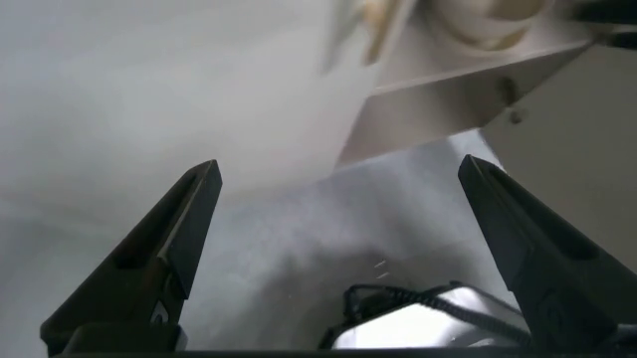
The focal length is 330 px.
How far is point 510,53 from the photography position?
1.492ft

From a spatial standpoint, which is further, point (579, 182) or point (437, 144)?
point (437, 144)

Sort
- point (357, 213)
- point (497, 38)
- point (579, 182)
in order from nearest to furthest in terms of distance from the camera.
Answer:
point (497, 38) < point (579, 182) < point (357, 213)

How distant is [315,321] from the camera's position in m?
0.720

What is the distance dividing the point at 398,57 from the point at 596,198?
0.461m

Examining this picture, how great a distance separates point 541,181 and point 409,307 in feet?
1.326

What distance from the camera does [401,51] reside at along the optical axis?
430 millimetres

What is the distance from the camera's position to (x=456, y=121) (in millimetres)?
740

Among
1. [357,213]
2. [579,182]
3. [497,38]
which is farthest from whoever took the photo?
[357,213]

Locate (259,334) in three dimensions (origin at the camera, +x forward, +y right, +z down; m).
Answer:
(0.698, -0.127, 0.325)

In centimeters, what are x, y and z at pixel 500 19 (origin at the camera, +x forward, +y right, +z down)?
(38.5, 21.7, -19.7)

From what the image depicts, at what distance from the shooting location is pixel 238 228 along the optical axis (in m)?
0.744

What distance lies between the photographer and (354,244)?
773 millimetres

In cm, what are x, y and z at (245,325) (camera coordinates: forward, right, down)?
(69.8, -15.7, 30.6)

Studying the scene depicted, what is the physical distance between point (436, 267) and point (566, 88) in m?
0.458

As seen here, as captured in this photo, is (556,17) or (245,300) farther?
(245,300)

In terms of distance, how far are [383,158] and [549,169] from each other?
1.161ft

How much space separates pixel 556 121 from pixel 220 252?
2.346 ft

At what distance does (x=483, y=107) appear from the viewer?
73.0 centimetres

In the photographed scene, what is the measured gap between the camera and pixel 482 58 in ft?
1.472

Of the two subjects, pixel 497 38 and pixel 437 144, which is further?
pixel 437 144

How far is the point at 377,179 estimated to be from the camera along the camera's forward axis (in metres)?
0.821

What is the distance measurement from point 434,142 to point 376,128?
0.795 ft
